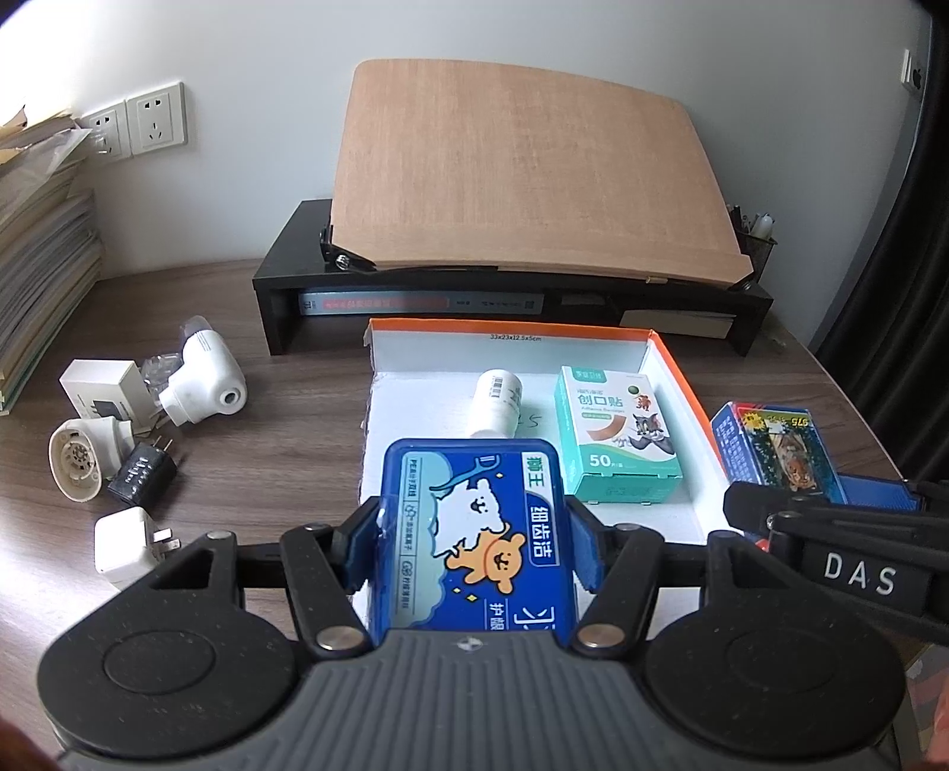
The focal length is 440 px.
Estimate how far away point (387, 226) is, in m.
0.304
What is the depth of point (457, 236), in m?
0.309
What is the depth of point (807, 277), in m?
0.607
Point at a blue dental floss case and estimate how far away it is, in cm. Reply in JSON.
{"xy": [475, 534], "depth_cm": 11.9}
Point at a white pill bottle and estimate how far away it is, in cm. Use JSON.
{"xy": [496, 402], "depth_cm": 28.2}
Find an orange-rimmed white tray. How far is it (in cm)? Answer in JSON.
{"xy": [677, 371], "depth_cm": 30.1}
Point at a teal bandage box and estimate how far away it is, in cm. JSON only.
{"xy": [617, 430], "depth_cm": 27.2}
